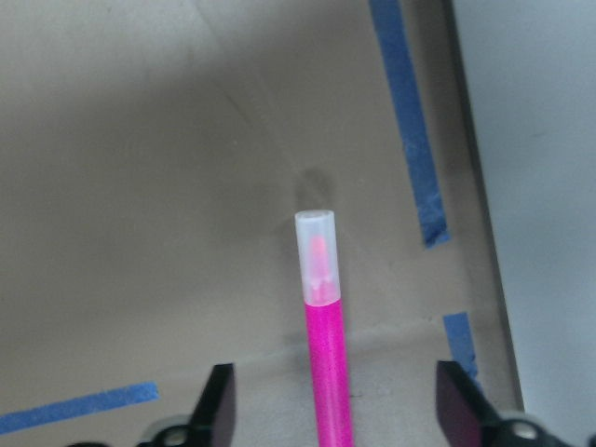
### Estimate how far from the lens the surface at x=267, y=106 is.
16.7 centimetres

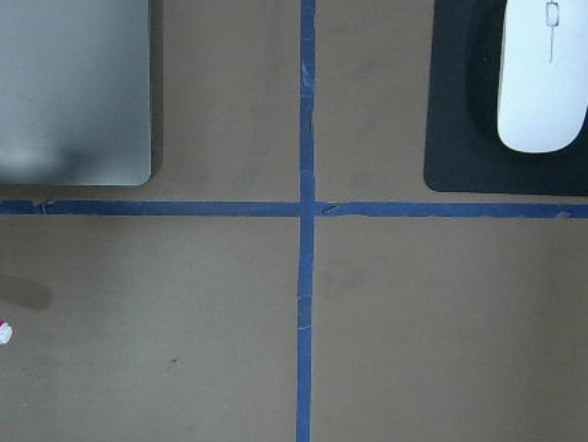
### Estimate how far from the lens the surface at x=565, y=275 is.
44.9 centimetres

